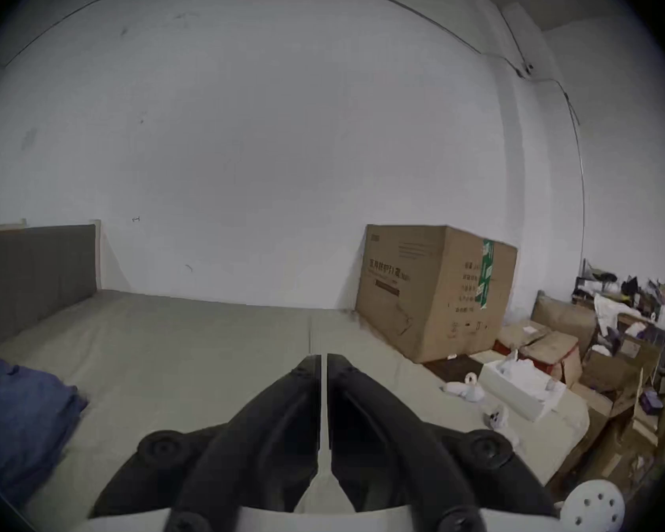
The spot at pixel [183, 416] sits 0.32 m from the camera.
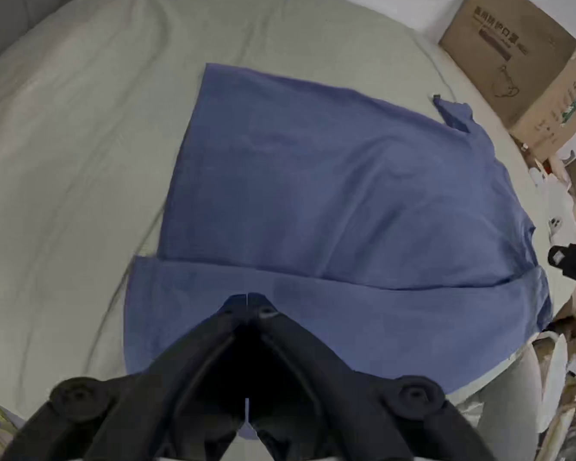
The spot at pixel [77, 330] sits 0.12 m from the camera.
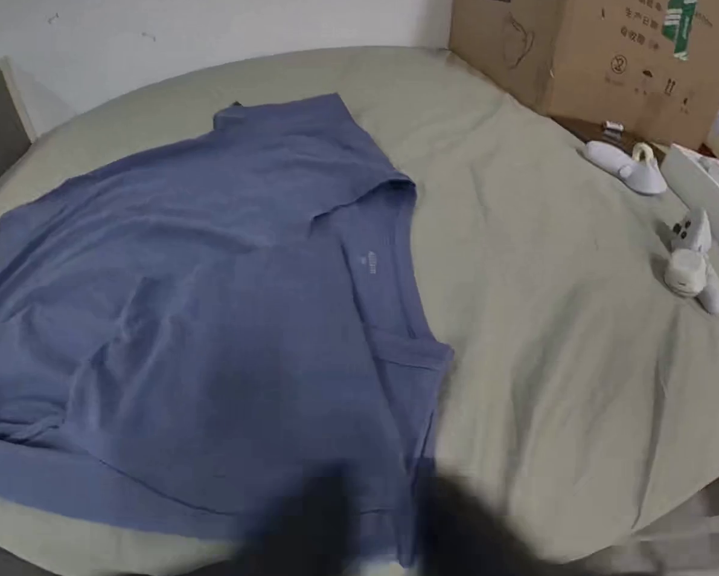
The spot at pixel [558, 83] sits 0.48 m from the camera.
